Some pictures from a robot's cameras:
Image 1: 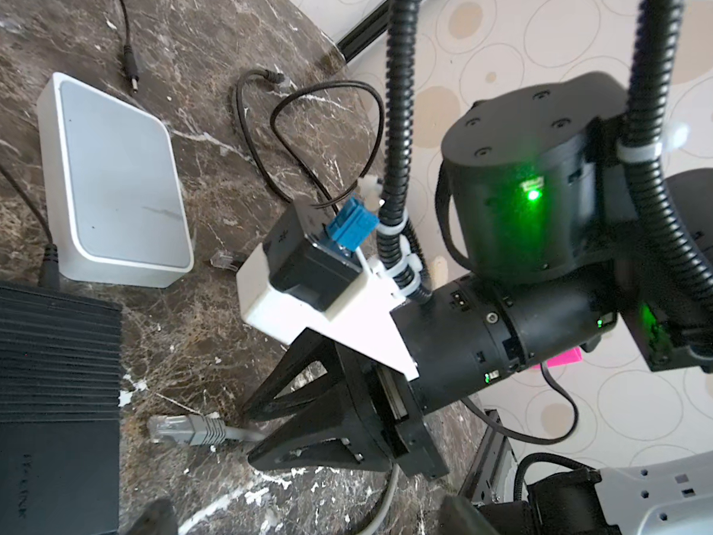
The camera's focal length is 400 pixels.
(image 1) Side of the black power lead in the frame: left.
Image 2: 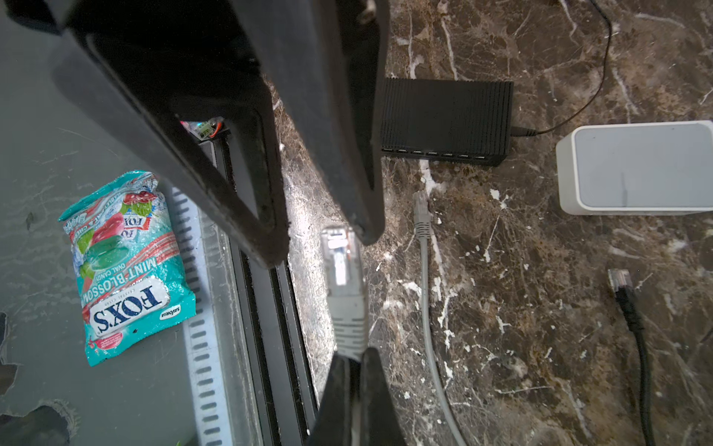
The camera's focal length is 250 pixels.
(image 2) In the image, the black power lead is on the right.
